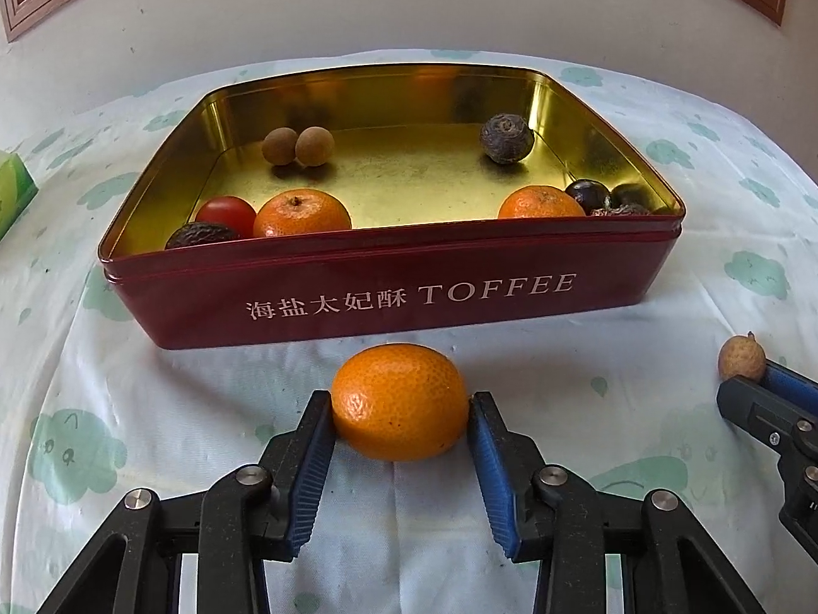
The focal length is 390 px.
To drag the red tomato at (227, 210) away from the dark wrinkled fruit at (508, 139), should I pull it leftward in the picture?
=> yes
Listing them left to right as the camera sees them, which should I name first, the red tomato at (227, 210) or the dark wrinkled fruit at (508, 139)?
=> the red tomato
Scanning the photo from top to bottom, which of the red tomato at (227, 210) or the orange at (399, 398) would you reach last?
=> the orange
